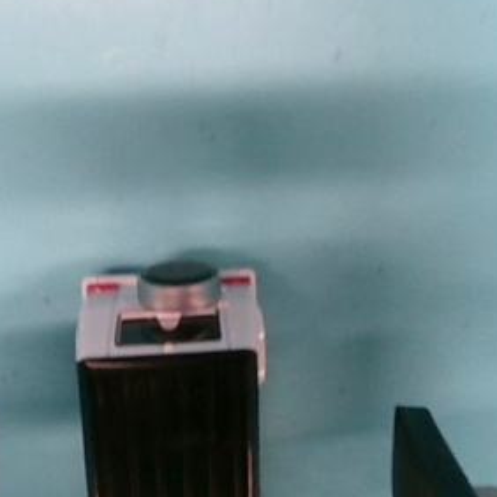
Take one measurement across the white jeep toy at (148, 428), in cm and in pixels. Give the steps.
Actual size: about 4.2 cm
Edge pixels: (84, 430), (260, 427)
Size in pixels = sqrt((260 - 84)^2 + (430 - 427)^2) = 176 px
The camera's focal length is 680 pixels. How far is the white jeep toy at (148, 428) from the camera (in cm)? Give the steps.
Depth = focal length * actual size / size in pixels = 680 * 4.2 / 176 = 16.2 cm
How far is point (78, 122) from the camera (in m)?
0.197
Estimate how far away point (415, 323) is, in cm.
22.1
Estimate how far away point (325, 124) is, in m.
0.204
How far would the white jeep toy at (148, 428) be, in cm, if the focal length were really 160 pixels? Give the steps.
Depth = focal length * actual size / size in pixels = 160 * 4.2 / 176 = 3.8 cm
